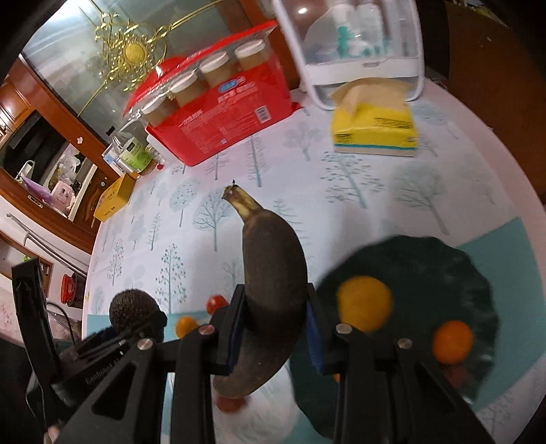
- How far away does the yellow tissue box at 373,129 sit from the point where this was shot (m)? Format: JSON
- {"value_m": 0.242}
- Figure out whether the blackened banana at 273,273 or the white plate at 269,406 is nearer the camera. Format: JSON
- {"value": "blackened banana"}
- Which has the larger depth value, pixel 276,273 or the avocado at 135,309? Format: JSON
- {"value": "avocado at 135,309"}
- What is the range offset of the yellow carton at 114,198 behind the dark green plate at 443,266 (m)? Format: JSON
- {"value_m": 0.314}
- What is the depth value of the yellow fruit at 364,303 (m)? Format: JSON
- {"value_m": 0.158}
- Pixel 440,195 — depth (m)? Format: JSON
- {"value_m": 0.216}
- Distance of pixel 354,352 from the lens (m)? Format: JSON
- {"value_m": 0.060}
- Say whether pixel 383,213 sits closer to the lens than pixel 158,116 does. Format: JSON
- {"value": true}
